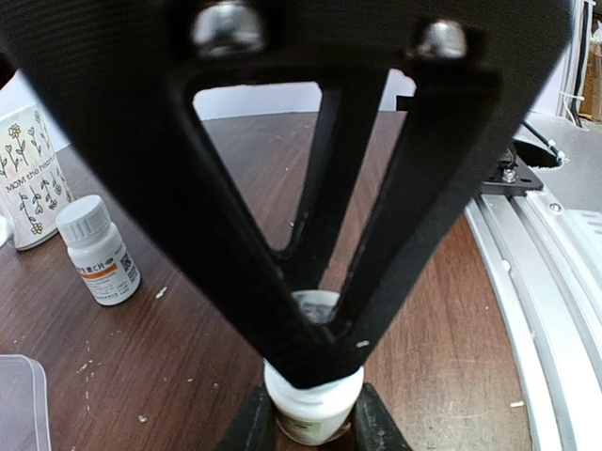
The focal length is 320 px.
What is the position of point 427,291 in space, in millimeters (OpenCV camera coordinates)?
(60, 29, 152)

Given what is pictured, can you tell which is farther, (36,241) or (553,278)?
(36,241)

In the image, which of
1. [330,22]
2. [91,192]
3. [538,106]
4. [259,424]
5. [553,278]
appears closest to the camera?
[330,22]

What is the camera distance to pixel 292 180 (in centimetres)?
26.3

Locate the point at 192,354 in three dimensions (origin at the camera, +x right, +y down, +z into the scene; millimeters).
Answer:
(-54, 55, 132)

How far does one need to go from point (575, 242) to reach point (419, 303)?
0.127 metres

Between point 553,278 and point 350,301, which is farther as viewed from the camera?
point 553,278

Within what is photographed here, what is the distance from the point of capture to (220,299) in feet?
0.134

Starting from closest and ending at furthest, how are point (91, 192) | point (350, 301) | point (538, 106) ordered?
point (350, 301) → point (91, 192) → point (538, 106)

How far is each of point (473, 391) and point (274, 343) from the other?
101 millimetres

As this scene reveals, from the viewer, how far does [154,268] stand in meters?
0.185

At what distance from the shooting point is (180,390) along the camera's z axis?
11.7 centimetres

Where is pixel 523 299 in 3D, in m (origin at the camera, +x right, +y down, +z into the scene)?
(0.111, 0.033, 0.137)

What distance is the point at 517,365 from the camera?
10.9 cm

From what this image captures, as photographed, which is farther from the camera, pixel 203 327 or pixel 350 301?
pixel 203 327

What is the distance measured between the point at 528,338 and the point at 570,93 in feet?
1.717

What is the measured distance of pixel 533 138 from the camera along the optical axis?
12.10 inches

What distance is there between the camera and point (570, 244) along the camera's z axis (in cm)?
16.0

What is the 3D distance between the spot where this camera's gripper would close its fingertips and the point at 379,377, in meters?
0.036

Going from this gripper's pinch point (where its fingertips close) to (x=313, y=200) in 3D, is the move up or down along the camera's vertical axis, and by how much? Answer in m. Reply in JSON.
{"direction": "up", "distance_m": 0.062}

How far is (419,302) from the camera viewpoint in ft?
0.482

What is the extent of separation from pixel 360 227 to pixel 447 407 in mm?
123

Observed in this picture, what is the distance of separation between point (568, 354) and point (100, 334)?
0.777 feet

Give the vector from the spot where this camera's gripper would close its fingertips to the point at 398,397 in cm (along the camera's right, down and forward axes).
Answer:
(3.3, 1.0, 1.5)

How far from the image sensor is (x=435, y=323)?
0.443 feet

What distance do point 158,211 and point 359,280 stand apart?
0.034 metres

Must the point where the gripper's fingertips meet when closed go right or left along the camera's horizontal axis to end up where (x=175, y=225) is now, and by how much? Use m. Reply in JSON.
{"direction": "left", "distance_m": 0.016}
